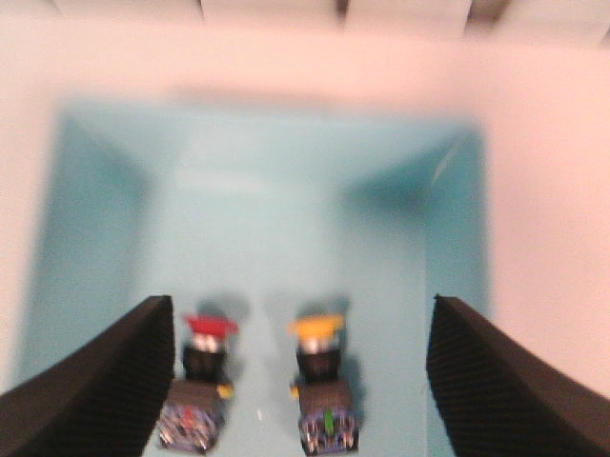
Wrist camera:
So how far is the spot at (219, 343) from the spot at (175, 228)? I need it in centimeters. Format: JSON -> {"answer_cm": 9.9}
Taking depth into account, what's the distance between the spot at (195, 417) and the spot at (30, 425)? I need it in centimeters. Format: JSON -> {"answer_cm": 25.4}
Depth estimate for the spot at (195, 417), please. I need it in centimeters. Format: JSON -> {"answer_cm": 29.5}
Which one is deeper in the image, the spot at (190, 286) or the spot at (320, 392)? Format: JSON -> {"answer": "spot at (190, 286)"}
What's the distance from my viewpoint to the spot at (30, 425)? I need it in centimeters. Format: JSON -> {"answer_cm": 6.2}
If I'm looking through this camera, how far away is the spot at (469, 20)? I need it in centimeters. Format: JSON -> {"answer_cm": 39.7}
